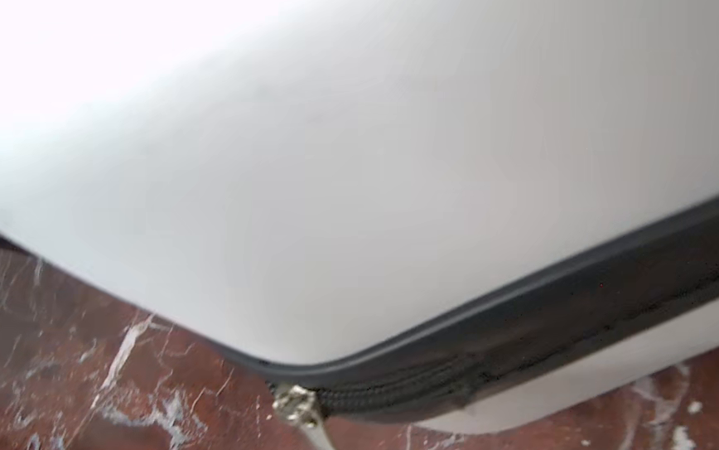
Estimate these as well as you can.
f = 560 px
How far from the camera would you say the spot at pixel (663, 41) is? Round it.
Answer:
roughly 7 cm
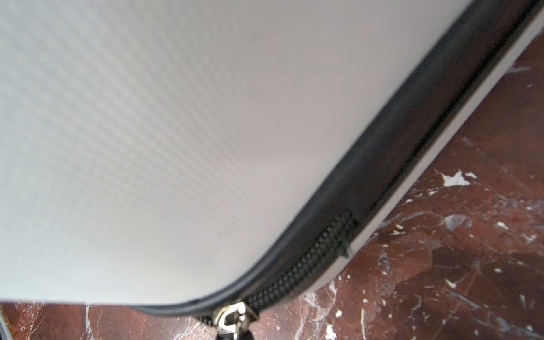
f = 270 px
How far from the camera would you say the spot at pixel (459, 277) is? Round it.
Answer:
roughly 16 cm
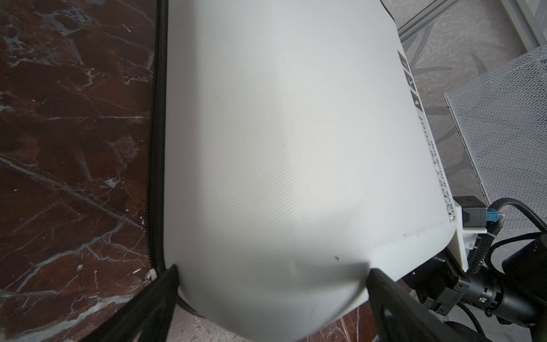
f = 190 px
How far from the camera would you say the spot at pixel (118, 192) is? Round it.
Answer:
roughly 21 cm
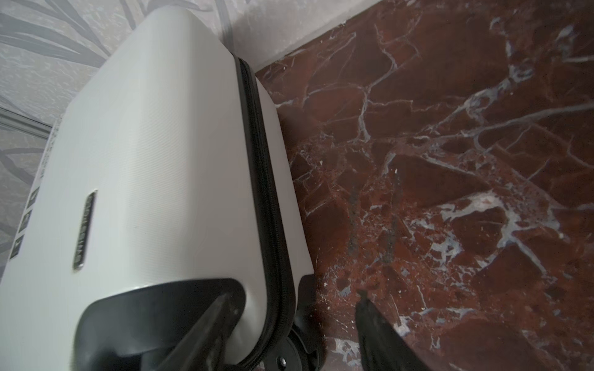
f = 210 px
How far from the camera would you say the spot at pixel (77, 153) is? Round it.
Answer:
roughly 22 cm
